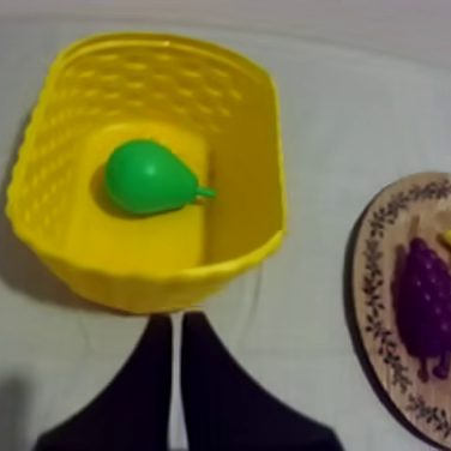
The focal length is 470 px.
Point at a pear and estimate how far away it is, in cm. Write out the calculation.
Position in the image: (150, 178)
Endpoints: (114, 150), (175, 209)
Size in the image = √((175 − 114)² + (209 − 150)²) = 85 px
Actual size ≈ 7.7 cm
Depth = focal length × actual size / size in the image = 470 × 7.7 / 85 = 42.6 cm
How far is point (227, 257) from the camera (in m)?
0.382
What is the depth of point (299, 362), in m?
0.386
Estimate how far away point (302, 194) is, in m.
0.471
